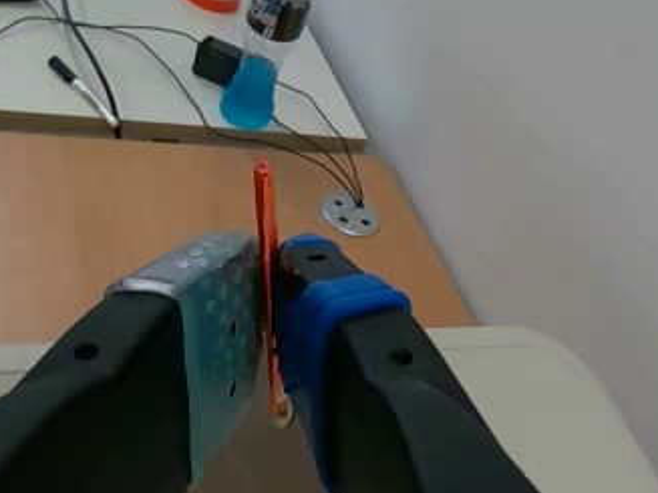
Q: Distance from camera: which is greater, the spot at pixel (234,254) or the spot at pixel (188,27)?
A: spot at pixel (188,27)
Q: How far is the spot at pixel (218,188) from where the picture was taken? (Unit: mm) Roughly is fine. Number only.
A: 938
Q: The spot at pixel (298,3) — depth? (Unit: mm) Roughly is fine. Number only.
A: 918
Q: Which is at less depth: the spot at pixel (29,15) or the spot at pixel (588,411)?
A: spot at pixel (588,411)
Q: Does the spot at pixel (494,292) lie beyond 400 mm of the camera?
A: Yes.
